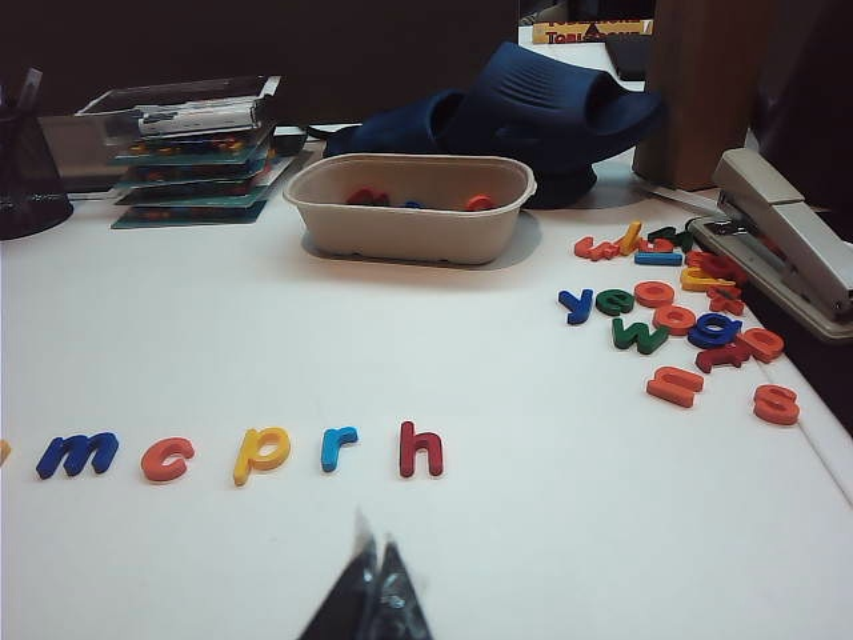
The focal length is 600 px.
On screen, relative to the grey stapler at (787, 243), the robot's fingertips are lower.
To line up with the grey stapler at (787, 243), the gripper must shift right.
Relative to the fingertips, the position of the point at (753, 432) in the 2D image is higher.
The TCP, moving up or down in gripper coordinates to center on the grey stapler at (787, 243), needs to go 2.9 inches down.
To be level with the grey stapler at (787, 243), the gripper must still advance 11.2 inches.
